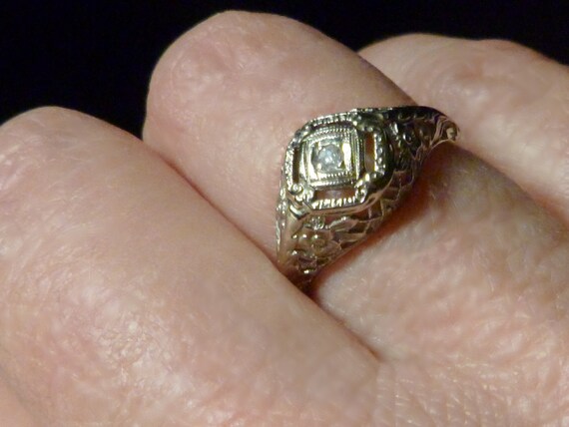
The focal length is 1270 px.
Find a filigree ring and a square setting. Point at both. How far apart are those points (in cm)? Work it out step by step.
Filigree ring: pixel (348, 180), depth ≈ 11.2 cm
Square setting: pixel (331, 157), depth ≈ 11.3 cm
Gap across the image ≈ 0.3 cm
Depth gap = 11.3 - 11.2 = 0.1 cm
Distance = sqrt(gap across the image^2 + depth gap^2) = sqrt(0.3^2 + 0.1^2) = 0.3 cm
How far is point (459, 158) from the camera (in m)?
0.123
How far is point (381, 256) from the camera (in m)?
0.119
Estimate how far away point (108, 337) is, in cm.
11.1
